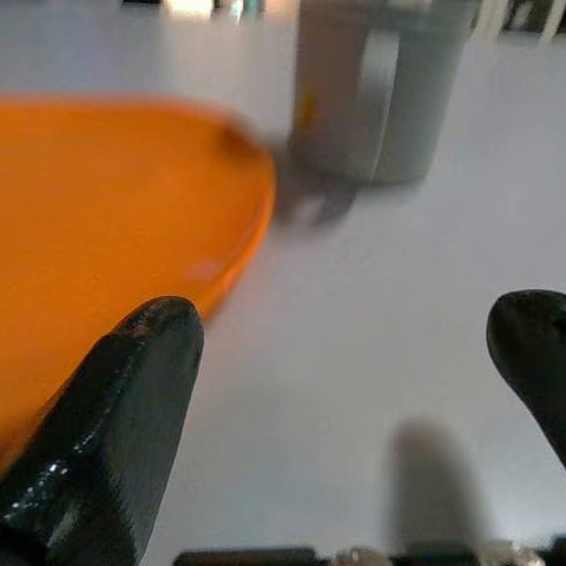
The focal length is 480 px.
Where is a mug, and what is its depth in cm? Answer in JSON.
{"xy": [377, 84], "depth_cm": 19.8}
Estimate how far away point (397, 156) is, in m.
0.22
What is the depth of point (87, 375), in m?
0.07
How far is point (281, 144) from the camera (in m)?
0.26
